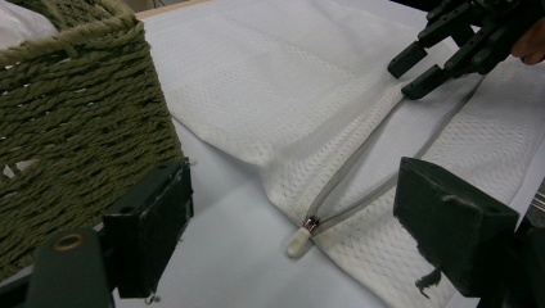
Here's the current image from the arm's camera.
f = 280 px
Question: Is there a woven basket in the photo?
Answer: Yes, there is a woven basket on the left side.

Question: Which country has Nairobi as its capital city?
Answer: Nairobi is the capital of Kenya.

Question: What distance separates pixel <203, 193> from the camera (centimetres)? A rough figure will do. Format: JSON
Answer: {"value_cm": 21}

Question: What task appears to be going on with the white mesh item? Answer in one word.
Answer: Unzipping

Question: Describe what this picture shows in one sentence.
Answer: Black robotic grippers are positioned around a partly open white mesh bag on a pale table, with a green woven basket on the left.

